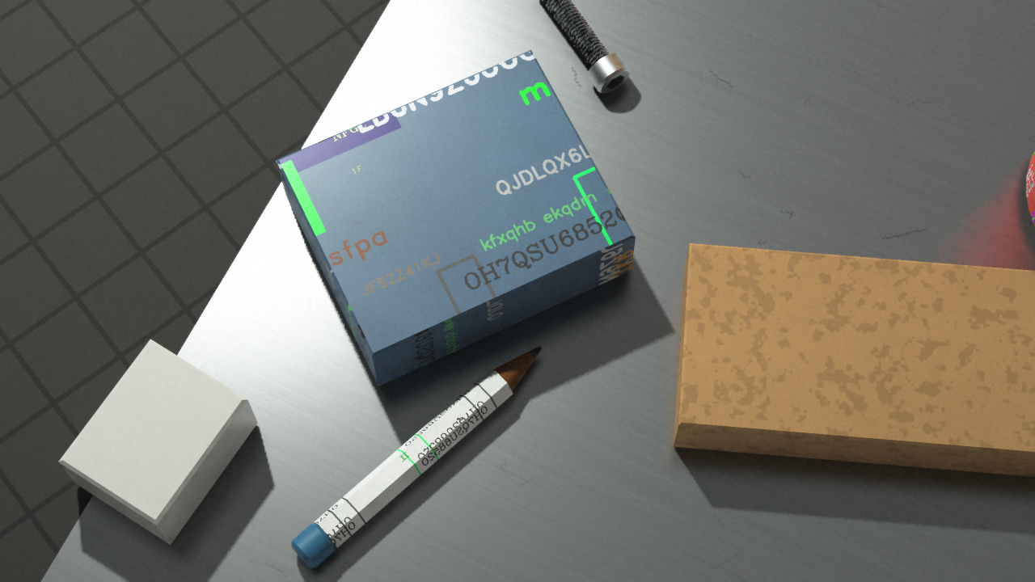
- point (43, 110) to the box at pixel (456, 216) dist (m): 0.15
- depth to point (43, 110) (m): 0.62
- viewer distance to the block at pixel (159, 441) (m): 0.55
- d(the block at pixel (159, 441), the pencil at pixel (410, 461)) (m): 0.07
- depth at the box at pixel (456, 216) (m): 0.57
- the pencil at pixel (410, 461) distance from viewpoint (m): 0.56
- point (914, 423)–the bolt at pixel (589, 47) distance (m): 0.16
